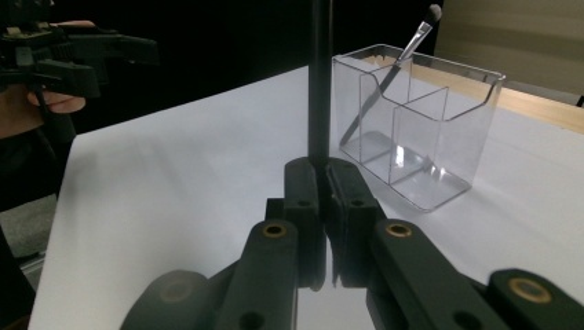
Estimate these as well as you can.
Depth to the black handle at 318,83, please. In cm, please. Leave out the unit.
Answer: 8.0
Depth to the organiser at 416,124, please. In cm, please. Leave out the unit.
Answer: 21.0
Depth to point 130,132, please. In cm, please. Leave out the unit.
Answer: 44.7
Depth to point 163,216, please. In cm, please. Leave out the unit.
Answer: 28.5
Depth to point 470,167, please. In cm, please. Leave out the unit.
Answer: 23.6
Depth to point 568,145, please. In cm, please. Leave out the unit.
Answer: 28.2
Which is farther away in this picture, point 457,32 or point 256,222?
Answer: point 457,32
